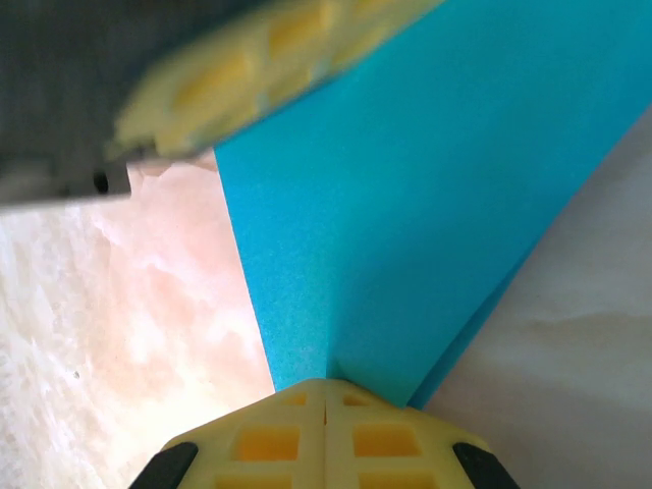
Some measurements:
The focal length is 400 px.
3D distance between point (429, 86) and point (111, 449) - 18.4 centimetres
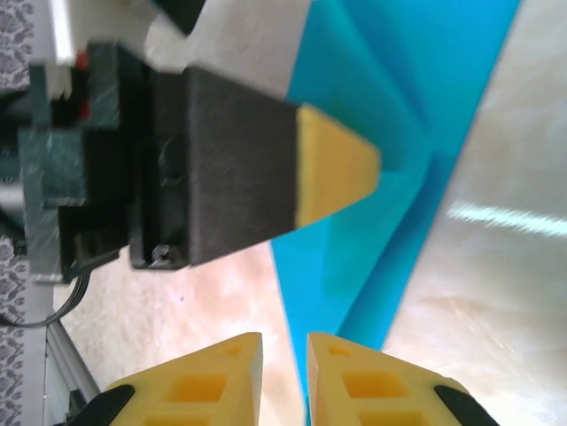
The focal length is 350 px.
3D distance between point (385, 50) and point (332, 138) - 6.1 centimetres
